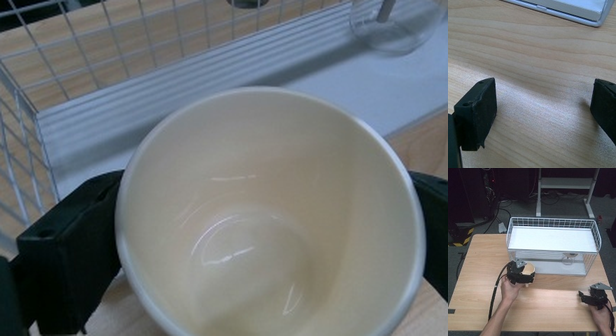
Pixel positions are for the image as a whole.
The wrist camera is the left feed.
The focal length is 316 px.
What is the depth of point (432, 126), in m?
0.25
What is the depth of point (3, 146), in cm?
16.0
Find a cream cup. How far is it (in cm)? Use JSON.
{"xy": [271, 217], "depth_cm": 12.4}
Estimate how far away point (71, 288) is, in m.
0.07
